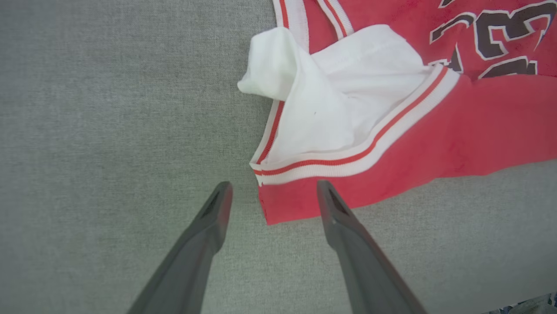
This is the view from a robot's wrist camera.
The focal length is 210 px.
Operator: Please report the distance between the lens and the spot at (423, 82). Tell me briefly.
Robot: The z-distance from the camera to the spot at (423, 82) is 5.8 in.
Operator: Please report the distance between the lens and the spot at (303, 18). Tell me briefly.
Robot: The z-distance from the camera to the spot at (303, 18) is 6.1 in.
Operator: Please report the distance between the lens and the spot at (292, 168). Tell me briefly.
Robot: The z-distance from the camera to the spot at (292, 168) is 5.5 in.
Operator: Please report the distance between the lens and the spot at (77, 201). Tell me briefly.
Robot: The z-distance from the camera to the spot at (77, 201) is 5.4 in.
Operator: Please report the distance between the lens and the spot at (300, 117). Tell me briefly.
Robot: The z-distance from the camera to the spot at (300, 117) is 5.1 in.
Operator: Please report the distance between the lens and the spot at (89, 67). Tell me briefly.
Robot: The z-distance from the camera to the spot at (89, 67) is 5.3 in.
